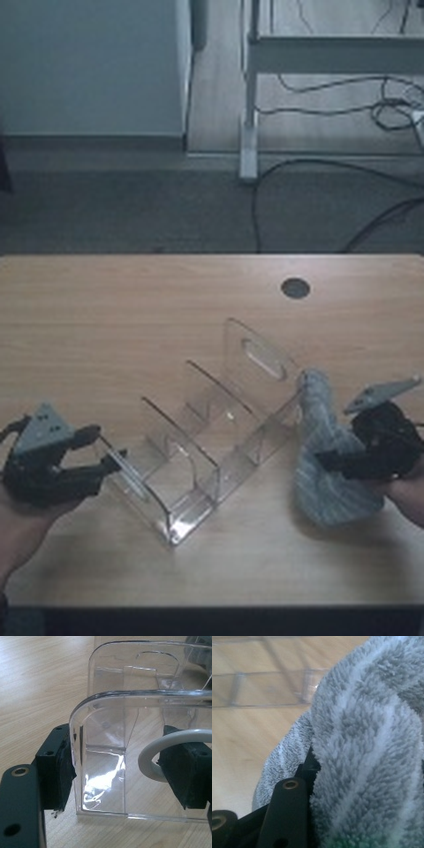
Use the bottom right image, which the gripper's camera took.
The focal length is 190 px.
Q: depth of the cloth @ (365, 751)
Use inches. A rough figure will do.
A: 3 in
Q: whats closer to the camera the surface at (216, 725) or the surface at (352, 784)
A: The surface at (352, 784)
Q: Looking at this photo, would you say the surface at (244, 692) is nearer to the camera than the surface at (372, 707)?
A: No
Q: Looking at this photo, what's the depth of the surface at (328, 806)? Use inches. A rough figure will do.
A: 3 in
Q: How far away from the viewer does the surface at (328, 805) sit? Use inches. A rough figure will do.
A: 3 in
